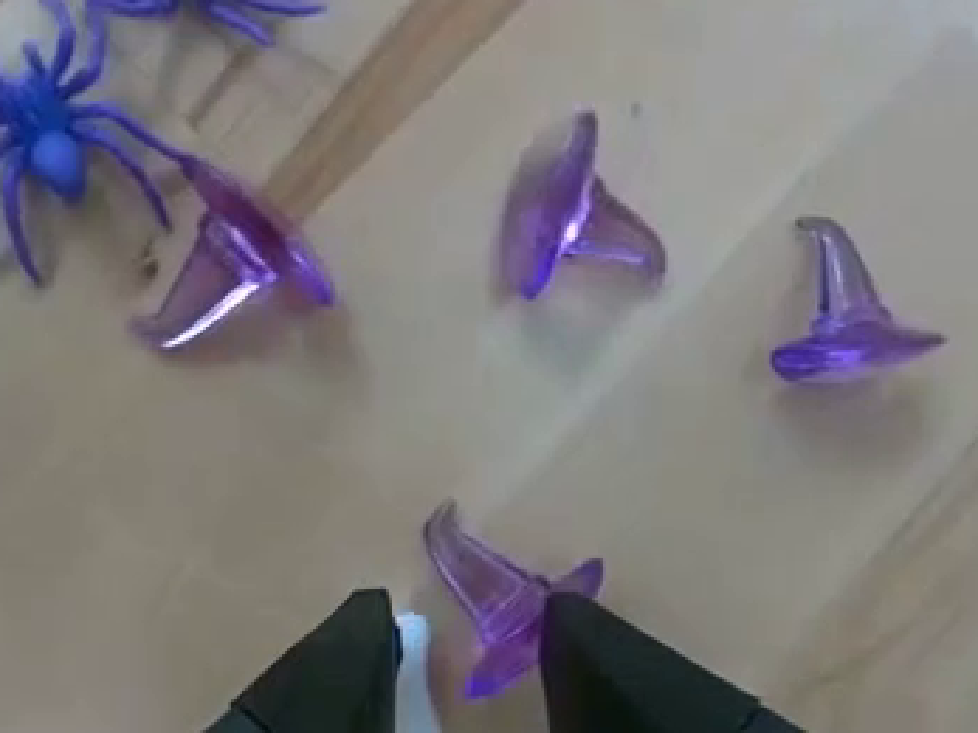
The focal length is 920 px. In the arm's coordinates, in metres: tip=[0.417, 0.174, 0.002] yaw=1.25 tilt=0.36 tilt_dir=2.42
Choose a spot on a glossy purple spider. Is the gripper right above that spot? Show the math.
Glossy purple spider: at (49, 131)
Spot straight below the gripper: (460, 623)
Gap right in the image ≈ -0.051 m
Gap up in the image ≈ 0.061 m
Image right, in the arm's axes = (cos(yaw), sin(yaw)) = (cos(1.25), sin(1.25)) = (0.315, 0.949)
Image up, in the arm's axes = (-sin(yaw), cos(yaw)) = (-0.949, 0.315)
Move = gap right * image right + gap up * image up = -0.051 * (0.315, 0.949) + 0.061 * (-0.949, 0.315) = (-0.074, -0.029) m
Target = tip + move = (0.417, 0.174) + (-0.074, -0.029) = (0.343, 0.145) m
Distance to move = sqrt((-0.074)^2 + (-0.029)^2) = 0.079 m
Lined up (within 0.02 m)? 0.079 >= 0.02, so no
